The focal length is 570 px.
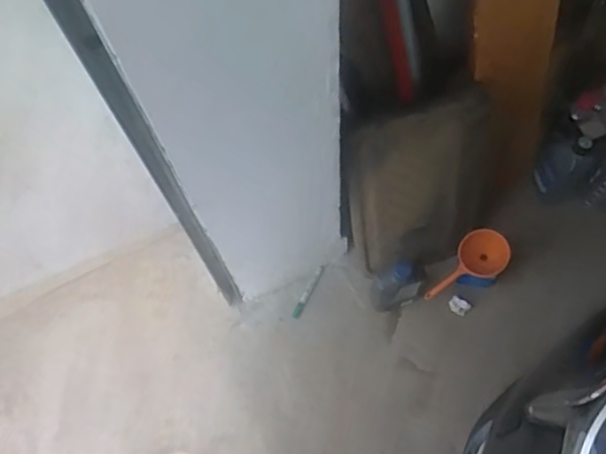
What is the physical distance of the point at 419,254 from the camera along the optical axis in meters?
1.29

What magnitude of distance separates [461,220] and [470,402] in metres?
0.42

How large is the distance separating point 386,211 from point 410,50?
1.088 feet

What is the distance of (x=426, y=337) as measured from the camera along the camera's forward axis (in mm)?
1369

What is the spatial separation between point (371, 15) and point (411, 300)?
0.67 metres

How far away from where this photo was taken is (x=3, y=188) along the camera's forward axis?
1.59 meters

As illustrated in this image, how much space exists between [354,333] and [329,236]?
252mm

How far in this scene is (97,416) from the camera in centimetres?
140.7

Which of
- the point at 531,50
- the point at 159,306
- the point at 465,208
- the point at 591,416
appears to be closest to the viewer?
the point at 591,416

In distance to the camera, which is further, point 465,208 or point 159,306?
point 159,306

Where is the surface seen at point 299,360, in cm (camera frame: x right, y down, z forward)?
(-0.7, 31.5, 135.1)

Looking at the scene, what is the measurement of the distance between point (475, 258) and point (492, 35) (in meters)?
0.50

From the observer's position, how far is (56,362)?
1.47 m

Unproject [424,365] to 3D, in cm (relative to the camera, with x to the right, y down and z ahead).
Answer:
(29.0, 33.0, 135.9)

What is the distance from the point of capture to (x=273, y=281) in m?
1.40

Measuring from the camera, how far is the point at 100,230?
1522 mm

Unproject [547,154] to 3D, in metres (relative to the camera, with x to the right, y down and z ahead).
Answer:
(0.622, -0.184, 1.455)

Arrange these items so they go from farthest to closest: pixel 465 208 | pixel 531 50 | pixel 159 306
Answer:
pixel 159 306
pixel 465 208
pixel 531 50

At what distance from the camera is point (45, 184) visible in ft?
5.15

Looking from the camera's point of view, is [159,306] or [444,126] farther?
[159,306]

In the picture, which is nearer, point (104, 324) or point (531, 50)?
point (531, 50)

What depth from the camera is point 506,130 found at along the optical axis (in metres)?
1.18

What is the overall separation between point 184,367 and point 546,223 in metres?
0.97
